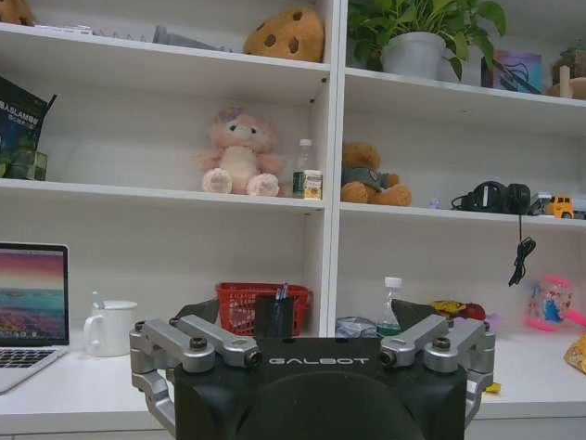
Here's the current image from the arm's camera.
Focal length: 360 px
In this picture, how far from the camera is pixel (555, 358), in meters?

0.845 m, roughly.

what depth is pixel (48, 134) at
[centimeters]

101.5 cm or so.

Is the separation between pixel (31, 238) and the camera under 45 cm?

No.

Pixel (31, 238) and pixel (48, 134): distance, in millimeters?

Looks like 295 mm.

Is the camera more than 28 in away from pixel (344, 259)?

Yes.

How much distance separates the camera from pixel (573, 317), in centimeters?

Around 119.3 cm.

